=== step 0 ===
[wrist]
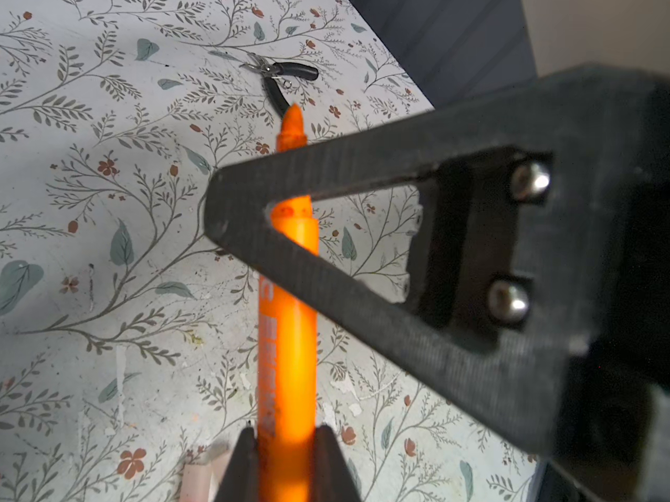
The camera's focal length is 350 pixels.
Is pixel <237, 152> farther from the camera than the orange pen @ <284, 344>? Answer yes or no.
Yes

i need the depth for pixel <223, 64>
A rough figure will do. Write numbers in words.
Fourteen inches

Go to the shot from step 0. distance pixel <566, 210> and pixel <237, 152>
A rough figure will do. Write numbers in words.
Eleven inches

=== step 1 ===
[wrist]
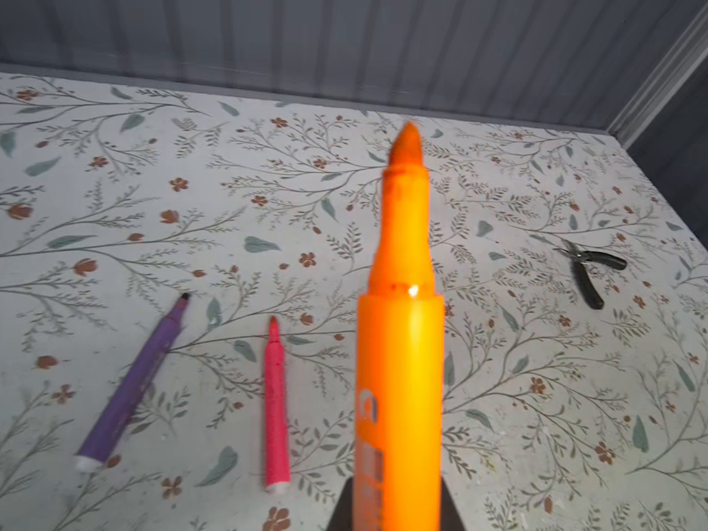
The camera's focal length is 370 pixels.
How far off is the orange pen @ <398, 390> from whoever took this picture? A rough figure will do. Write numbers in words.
Two inches

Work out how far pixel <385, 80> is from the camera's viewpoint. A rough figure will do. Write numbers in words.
Twenty-two inches

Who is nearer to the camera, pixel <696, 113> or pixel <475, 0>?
Pixel <475, 0>

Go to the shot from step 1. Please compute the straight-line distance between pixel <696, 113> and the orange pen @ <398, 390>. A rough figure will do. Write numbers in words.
Thirty-two inches

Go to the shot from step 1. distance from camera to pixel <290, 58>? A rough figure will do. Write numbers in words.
Twenty inches

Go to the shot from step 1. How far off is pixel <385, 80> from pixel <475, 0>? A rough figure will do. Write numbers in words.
Six inches

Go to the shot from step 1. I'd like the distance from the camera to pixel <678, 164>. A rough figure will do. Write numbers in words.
Twenty-four inches

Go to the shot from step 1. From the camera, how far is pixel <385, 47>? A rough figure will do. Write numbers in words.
Twenty inches

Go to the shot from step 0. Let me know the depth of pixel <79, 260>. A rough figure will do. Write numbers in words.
Eight inches

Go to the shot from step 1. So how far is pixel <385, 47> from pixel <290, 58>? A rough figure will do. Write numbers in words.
Five inches

